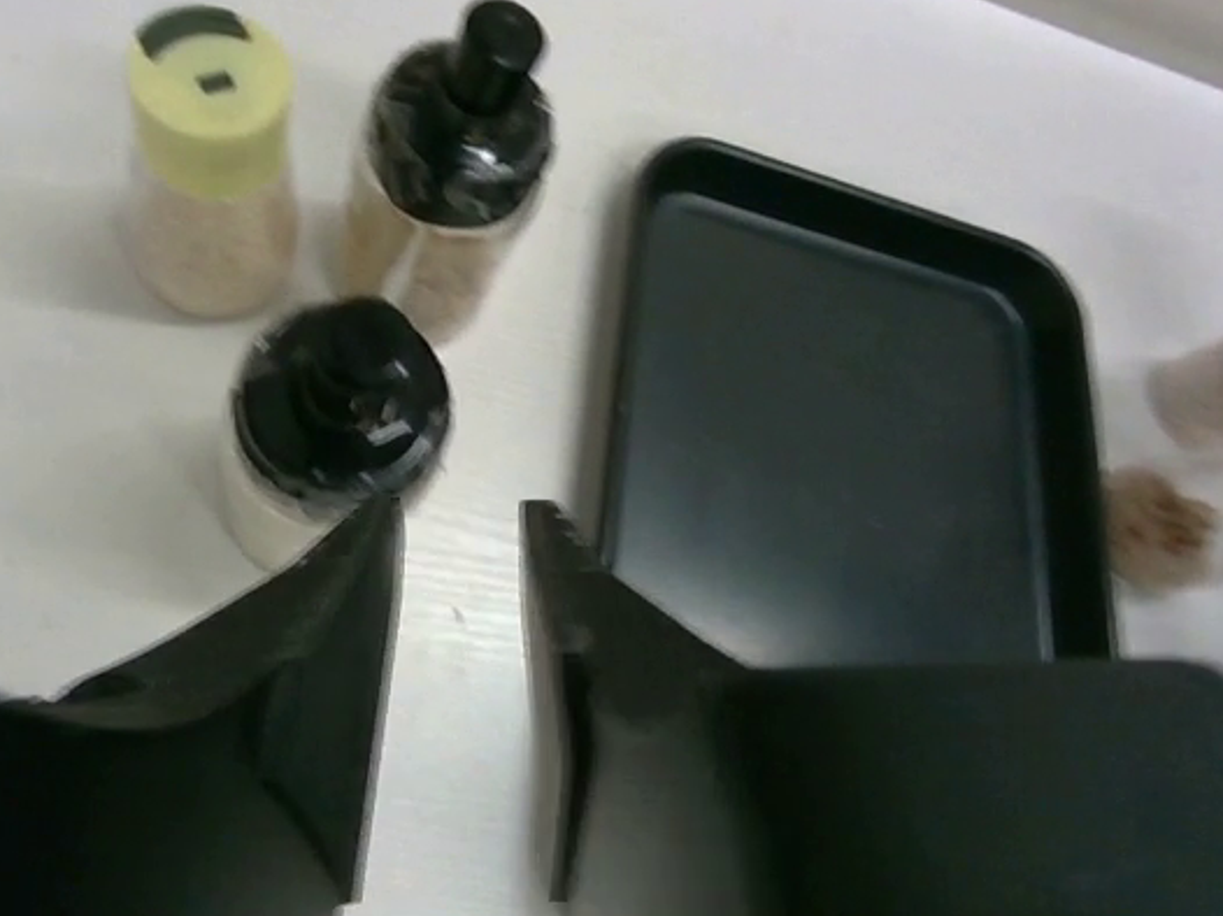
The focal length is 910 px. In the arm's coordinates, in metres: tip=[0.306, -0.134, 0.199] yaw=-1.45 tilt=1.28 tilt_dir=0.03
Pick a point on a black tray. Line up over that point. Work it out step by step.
Black tray: pixel (852, 459)
Going straight down, the gripper lands at: (314, 662)
Offset right in the picture ≈ 0.231 m
Offset up in the picture ≈ 0.094 m
Picture right, in the arm's axes = (cos(yaw), sin(yaw)) = (cos(-1.45), sin(-1.45)) = (0.121, -0.993)
Picture up, in the arm's axes = (-sin(yaw), cos(yaw)) = (0.993, 0.121)
Move = offset right · picture right + offset up · picture up = 0.231 · (0.121, -0.993) + 0.094 · (0.993, 0.121) = (0.121, -0.218) m
Target = tip + move = (0.306, -0.134) + (0.121, -0.218) = (0.427, -0.352) m
Length of the move = √(0.121² + (-0.218)²) = 0.249 m
Lined up before the move (within 0.02 m)? 0.249 ≥ 0.02, so no
